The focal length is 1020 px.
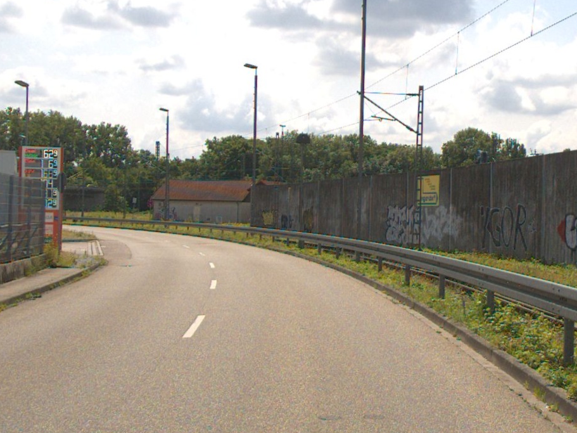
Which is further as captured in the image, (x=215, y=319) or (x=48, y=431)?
(x=215, y=319)

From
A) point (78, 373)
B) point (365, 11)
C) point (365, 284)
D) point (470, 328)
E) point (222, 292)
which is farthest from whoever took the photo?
point (365, 11)

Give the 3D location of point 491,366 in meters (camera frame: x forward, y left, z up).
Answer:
(10.07, -2.02, -1.42)

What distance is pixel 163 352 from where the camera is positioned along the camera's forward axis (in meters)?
11.3

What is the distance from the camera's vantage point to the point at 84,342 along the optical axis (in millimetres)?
12269

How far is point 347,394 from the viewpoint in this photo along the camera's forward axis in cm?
855

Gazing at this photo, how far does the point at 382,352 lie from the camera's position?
11098 mm

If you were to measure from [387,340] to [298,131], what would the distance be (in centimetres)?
3387

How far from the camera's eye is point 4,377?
9.69 metres

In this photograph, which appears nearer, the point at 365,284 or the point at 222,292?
the point at 222,292

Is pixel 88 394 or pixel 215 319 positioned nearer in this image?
pixel 88 394

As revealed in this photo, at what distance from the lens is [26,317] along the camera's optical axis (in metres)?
15.4

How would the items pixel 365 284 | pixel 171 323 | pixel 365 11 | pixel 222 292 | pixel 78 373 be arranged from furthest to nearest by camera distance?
1. pixel 365 11
2. pixel 365 284
3. pixel 222 292
4. pixel 171 323
5. pixel 78 373

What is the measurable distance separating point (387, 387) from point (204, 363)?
7.93 feet

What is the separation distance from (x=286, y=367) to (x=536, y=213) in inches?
1208

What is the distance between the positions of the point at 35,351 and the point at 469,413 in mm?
5619

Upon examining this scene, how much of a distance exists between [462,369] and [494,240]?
34.9 m

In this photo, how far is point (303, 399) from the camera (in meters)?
8.29

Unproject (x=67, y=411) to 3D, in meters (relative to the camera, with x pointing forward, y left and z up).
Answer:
(8.05, 1.70, -1.43)

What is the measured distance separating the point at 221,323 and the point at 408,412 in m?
6.59

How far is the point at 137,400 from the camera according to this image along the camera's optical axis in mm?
8354

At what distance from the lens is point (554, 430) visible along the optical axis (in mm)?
6991

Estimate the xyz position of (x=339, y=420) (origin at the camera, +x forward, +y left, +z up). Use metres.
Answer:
(7.37, -0.37, -1.40)
